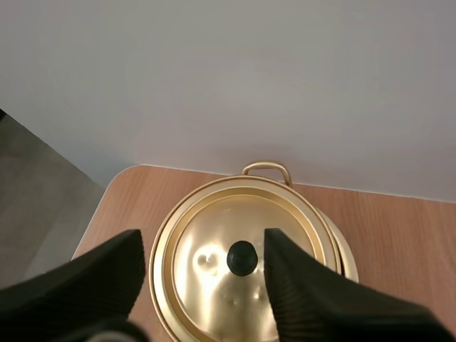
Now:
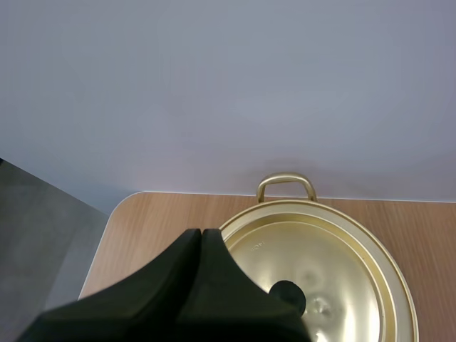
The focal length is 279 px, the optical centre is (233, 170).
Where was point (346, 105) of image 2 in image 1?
[330, 98]
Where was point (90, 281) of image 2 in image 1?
[86, 239]
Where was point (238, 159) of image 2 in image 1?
[234, 139]
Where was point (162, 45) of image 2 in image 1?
[183, 29]
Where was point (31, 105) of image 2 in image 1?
[56, 69]
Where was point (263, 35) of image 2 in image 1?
[266, 30]
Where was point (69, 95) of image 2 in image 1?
[93, 63]
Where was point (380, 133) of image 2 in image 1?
[357, 126]
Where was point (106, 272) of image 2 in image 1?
[102, 232]
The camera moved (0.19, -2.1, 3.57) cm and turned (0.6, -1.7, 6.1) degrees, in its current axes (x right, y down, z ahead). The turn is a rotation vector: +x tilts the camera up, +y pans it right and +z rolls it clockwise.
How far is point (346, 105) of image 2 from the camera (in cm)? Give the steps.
In image 1: (330, 98)
Lens distortion: small
With the camera's turn undone = (330, 98) rotated by (-0.6, 1.7, -6.1) degrees = (331, 90)
Shift in x = 331 − 346 = -15 px
Pixels from centre = 331 − 233 = 98 px
Depth = (focal length × move right − pixels from centre × move ahead) / shift = (279 × 0.19 − 98 × 3.57) / (-15) = (53.01 − 349.86) / (-15) = -296.85 / (-15) = 19.8 cm
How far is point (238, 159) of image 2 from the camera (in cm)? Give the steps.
In image 1: (234, 139)
Lens distortion: small
With the camera's turn undone = (234, 139) rotated by (-0.6, 1.7, -6.1) degrees = (239, 142)
Shift in y = 142 − 159 = -17 px
Pixels from centre = 142 − 170 = -28 px
Depth = (focal length × move down − pixels from centre × move ahead) / shift = (279 × (-2.1) − (-28) × 3.57) / (-17) = (-585.9 − (-99.96)) / (-17) = -485.94 / (-17) = 28.6 cm
